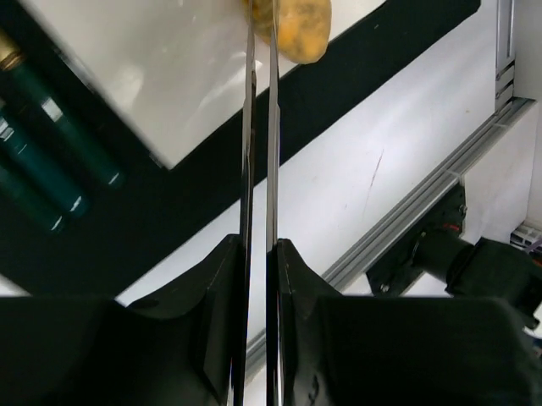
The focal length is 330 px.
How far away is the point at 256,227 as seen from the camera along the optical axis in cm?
30.3

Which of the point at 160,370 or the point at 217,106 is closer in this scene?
the point at 160,370

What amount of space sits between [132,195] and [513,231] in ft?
2.406

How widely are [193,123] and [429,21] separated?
0.820 ft

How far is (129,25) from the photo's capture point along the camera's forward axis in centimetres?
18.2

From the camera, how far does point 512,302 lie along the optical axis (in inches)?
13.66

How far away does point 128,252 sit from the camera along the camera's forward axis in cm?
23.8

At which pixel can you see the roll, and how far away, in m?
(301, 25), 0.204 m

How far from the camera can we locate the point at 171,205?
243 millimetres

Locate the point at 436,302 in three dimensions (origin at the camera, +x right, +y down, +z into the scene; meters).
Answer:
(0.017, 0.010, 0.034)

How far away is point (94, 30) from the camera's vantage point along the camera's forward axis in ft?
0.572

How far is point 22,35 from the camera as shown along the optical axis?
165 mm

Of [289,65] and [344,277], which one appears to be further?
[344,277]

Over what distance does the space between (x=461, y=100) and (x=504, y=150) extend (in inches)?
6.31

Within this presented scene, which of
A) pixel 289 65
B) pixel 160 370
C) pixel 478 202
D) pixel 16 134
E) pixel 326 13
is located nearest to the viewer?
pixel 160 370

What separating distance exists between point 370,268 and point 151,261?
10.87 inches

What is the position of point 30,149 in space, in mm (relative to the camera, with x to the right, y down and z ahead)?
(-132, -31, 181)

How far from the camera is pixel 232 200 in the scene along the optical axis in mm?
271
